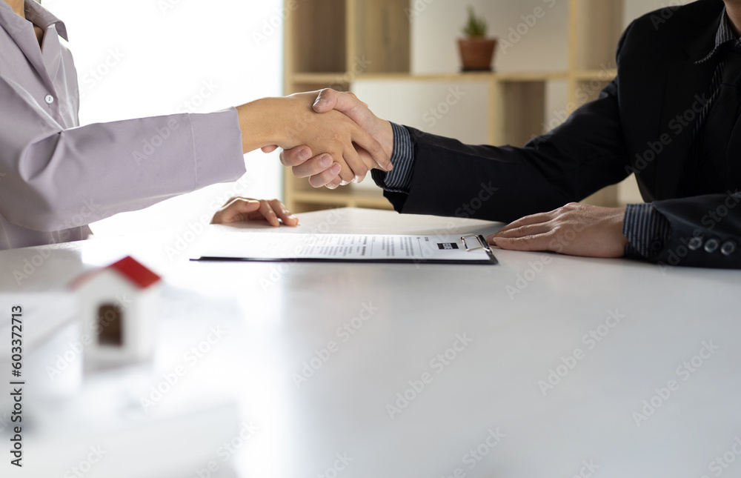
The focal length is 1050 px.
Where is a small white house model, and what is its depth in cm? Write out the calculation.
Position in the image: (118, 313)
Opposite edges: (111, 367), (126, 257)
Apparent size = √((126 − 111)² + (367 − 257)²) = 111 px
True size ≈ 8.1 cm
Distance from the camera = focal length × true size / apparent size = 1050 × 8.1 / 111 = 76.6 cm
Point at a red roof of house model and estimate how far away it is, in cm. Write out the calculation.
Position in the image: (125, 271)
Opposite edges: (72, 281), (161, 277)
Apparent size = √((161 − 72)² + (281 − 277)²) = 89 px
True size ≈ 6.8 cm
Distance from the camera = focal length × true size / apparent size = 1050 × 6.8 / 89 = 80.2 cm
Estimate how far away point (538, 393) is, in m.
0.74
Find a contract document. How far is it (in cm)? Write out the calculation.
Position in the image: (347, 248)
Opposite edges: (202, 248), (493, 255)
Apparent size = √((493 − 202)² + (255 − 248)²) = 291 px
True size ≈ 28.2 cm
Distance from the camera = focal length × true size / apparent size = 1050 × 28.2 / 291 = 101.8 cm
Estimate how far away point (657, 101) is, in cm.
127.7
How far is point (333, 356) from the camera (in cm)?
74.1
